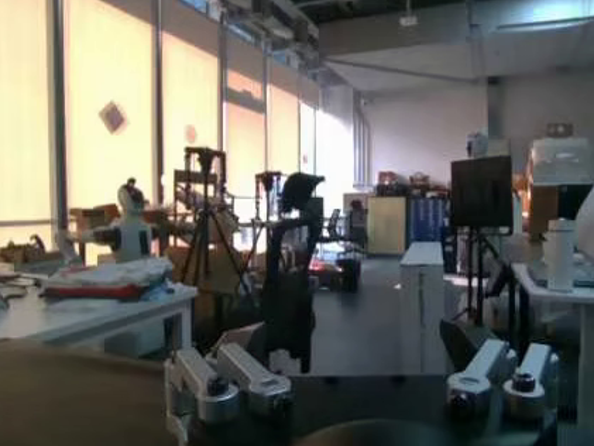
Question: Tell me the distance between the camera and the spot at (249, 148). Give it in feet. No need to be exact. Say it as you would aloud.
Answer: Twenty-three feet.

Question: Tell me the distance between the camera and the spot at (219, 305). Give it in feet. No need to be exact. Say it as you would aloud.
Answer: Seven feet.

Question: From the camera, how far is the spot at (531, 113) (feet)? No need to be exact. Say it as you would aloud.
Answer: Twenty-four feet.

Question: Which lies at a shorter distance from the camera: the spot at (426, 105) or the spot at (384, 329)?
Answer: The spot at (384, 329).

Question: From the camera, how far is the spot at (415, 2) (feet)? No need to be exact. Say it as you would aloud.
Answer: Twenty-two feet.

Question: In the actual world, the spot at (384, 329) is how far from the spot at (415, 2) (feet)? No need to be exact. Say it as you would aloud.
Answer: Seventeen feet.

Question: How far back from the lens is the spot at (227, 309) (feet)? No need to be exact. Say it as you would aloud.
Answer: Seven feet.

